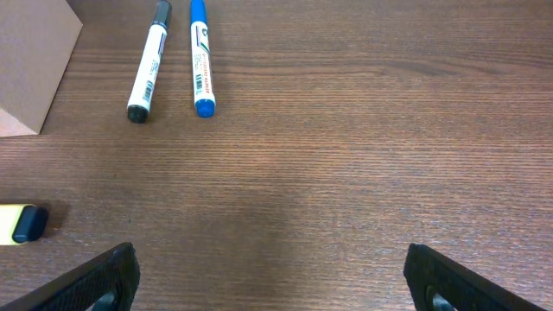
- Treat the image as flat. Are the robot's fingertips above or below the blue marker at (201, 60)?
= below
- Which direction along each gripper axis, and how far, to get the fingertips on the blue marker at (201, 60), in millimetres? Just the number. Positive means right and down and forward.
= [-61, -46, 170]
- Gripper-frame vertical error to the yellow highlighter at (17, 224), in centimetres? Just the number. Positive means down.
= 4.0
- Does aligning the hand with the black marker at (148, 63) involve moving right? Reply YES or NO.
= NO
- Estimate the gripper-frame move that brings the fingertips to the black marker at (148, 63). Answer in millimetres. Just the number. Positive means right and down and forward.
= [-107, -43, 172]
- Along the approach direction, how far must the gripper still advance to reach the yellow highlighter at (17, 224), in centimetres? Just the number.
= 6.7
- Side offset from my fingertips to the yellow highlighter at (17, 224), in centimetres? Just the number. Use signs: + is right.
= -16.0
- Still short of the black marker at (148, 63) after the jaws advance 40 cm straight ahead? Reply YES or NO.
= NO
